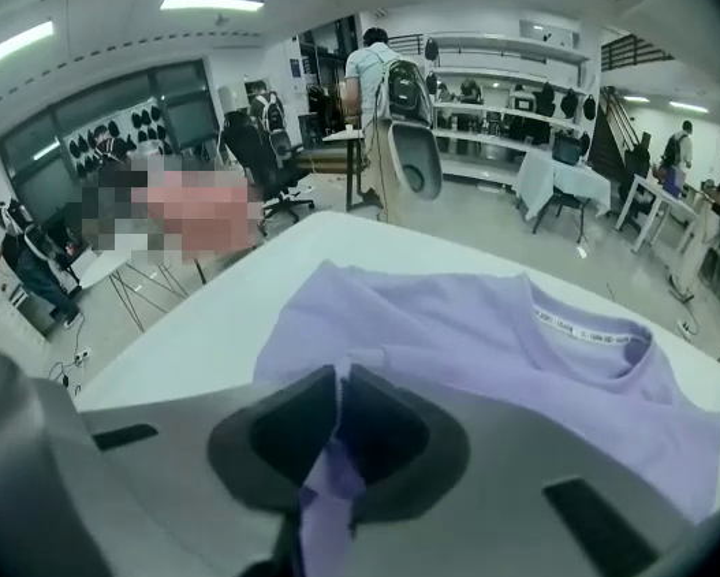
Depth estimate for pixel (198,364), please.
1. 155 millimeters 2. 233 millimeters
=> 1. 155 millimeters
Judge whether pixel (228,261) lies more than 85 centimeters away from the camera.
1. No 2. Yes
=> 2. Yes
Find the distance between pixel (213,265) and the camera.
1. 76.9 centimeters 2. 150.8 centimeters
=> 2. 150.8 centimeters
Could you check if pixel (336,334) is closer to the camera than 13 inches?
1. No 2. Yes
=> 2. Yes
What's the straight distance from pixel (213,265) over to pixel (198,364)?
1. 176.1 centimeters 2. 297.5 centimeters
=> 1. 176.1 centimeters
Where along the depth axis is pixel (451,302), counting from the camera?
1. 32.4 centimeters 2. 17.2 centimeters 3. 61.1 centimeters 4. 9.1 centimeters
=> 2. 17.2 centimeters
